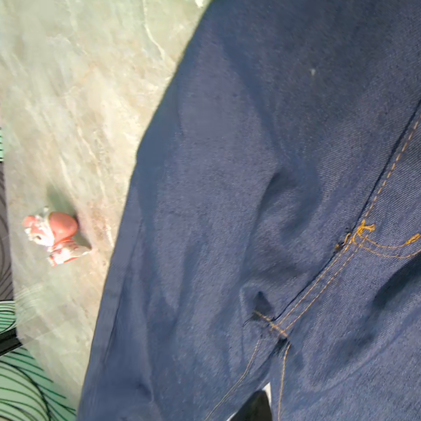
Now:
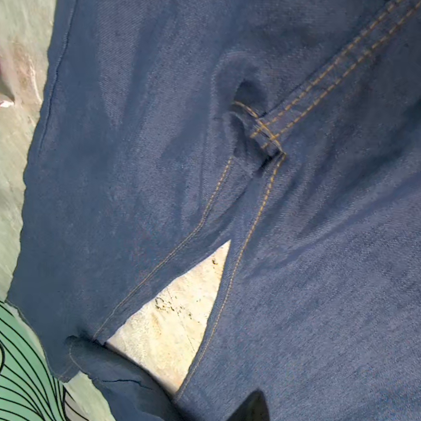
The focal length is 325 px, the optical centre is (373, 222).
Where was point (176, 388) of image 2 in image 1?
out of view
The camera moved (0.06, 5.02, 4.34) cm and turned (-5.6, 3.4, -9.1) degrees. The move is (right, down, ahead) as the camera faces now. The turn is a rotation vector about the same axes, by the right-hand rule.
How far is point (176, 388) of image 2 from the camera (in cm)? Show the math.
Same point in image 1: out of view, so can't triangulate
Estimated depth: about 37.2 cm
